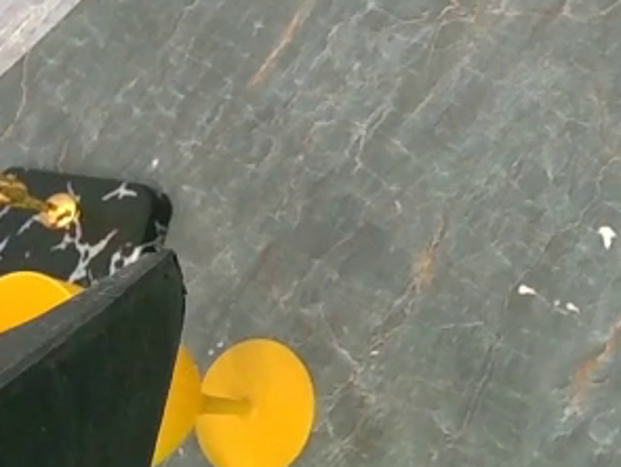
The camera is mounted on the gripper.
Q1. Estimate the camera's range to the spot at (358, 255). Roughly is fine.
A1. About 45 centimetres

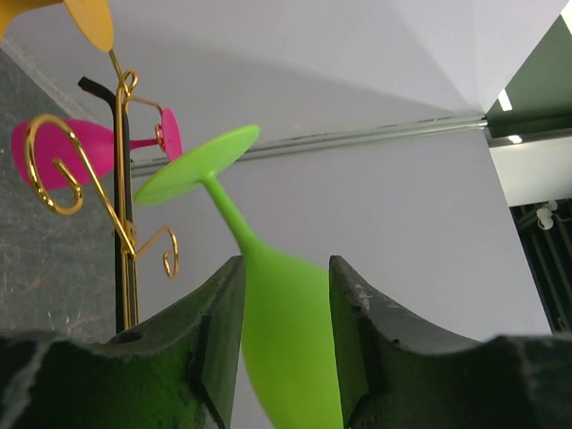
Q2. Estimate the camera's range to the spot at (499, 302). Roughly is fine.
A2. About 81 centimetres

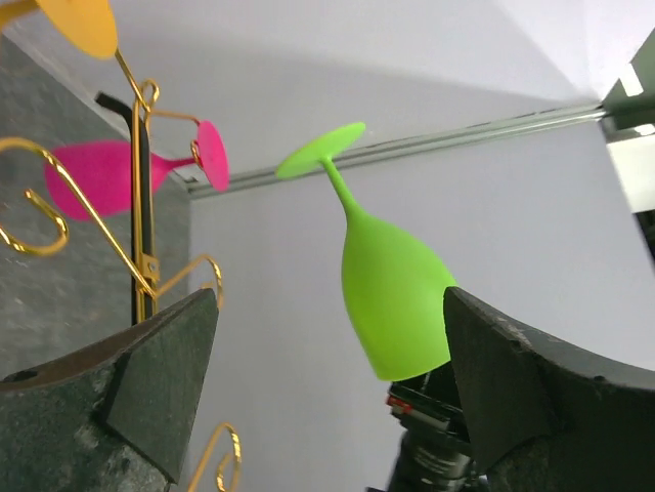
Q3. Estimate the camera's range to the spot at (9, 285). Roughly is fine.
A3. About 46 centimetres

